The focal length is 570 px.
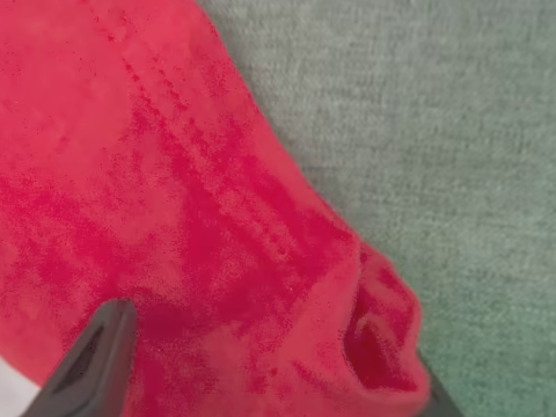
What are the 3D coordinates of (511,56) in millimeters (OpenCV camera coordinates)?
(42, -28, 109)

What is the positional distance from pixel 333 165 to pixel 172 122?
3.2cm

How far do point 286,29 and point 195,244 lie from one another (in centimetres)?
4.7

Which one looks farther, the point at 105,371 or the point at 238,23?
the point at 238,23

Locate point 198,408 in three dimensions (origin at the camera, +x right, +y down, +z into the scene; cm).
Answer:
(-1.5, 3.7, 10.6)

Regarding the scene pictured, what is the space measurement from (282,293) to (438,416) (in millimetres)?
33

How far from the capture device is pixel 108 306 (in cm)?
9.6

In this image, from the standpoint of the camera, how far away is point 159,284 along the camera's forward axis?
107 millimetres

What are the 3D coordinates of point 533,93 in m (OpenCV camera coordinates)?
(0.046, -0.021, 0.107)

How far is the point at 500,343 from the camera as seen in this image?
104 millimetres

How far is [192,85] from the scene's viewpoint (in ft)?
0.35

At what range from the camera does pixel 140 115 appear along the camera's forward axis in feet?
0.36

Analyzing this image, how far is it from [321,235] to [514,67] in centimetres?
4.7

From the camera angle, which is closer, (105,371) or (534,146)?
(105,371)

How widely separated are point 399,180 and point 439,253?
0.01m

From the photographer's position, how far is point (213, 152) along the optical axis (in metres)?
0.11

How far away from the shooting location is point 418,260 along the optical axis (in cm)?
10.7

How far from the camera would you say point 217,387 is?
105 mm

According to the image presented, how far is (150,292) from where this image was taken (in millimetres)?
107
